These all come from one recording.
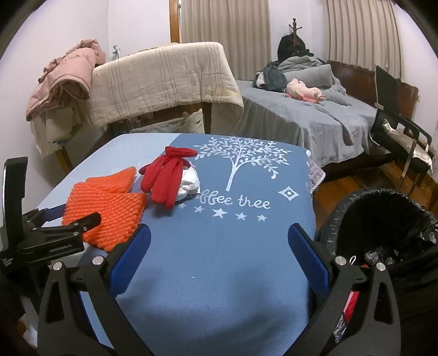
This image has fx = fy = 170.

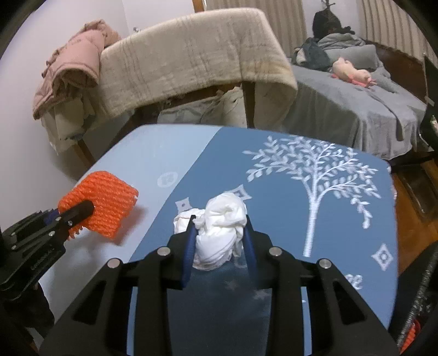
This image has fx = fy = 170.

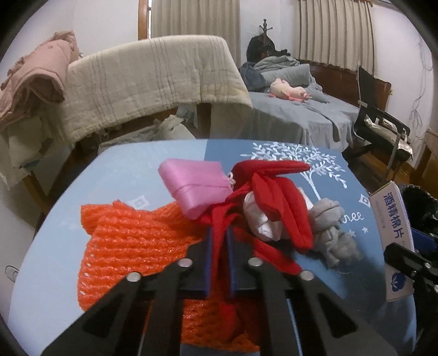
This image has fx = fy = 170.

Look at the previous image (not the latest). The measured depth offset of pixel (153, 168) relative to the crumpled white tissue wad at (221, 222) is 0.151 meters.
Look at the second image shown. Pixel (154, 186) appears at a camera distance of 0.229 meters.
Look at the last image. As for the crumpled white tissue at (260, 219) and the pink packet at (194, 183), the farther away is the crumpled white tissue.
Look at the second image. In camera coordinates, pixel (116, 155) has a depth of 0.327 meters.
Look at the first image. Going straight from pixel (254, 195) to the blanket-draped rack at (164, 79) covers 0.587 meters.
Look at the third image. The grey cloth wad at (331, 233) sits 0.128 meters from the camera.
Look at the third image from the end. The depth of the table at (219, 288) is 0.145 meters.
